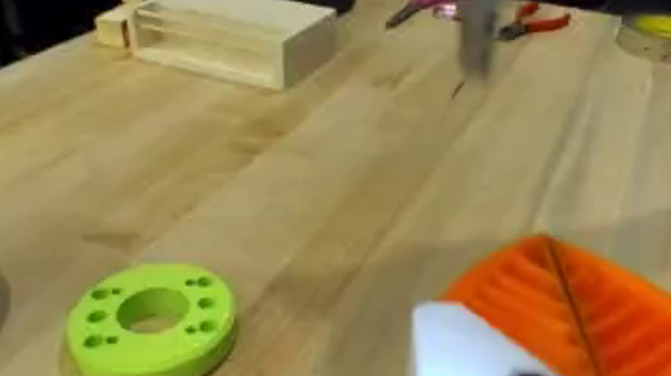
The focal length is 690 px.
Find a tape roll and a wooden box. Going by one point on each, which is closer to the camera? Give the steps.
Tape roll: pixel (666, 38), depth ≈ 78.5 cm
Wooden box: pixel (240, 37), depth ≈ 67.7 cm
Comparison: 67.7 < 78.5
Closer to the camera: wooden box
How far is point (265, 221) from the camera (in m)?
0.49
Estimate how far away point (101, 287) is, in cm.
38.9
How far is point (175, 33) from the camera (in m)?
0.71
